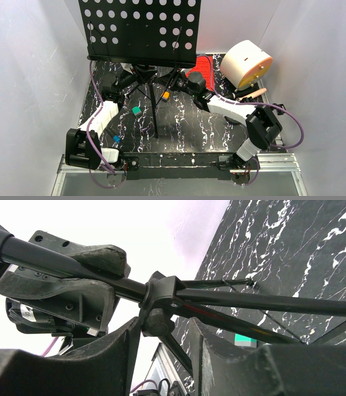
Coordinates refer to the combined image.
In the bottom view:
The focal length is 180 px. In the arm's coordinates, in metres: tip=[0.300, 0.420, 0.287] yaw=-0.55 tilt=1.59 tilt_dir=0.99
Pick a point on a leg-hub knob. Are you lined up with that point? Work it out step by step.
Leg-hub knob: pixel (156, 320)
Going straight down, the gripper lands at: (163, 320)
Offset right in the picture ≈ 0.006 m, after correcting for the viewing angle (in raw pixels, the point is left of the landing spot)
Offset up in the picture ≈ -0.007 m
Picture right, in the arm's axes = (cos(yaw), sin(yaw)) = (cos(-0.55), sin(-0.55)) = (0.853, -0.523)
Picture up, in the arm's axes = (-sin(yaw), cos(yaw)) = (0.523, 0.853)
Move = offset right * picture right + offset up * picture up = 0.006 * (0.853, -0.523) + (-0.007) * (0.523, 0.853) = (0.001, -0.009) m
Goal = tip + move = (0.300, 0.420) + (0.001, -0.009) = (0.301, 0.411) m
Length of the move = sqrt(0.001^2 + (-0.009)^2) = 0.009 m
Lined up (within 0.02 m)? 0.009 < 0.02, so yes
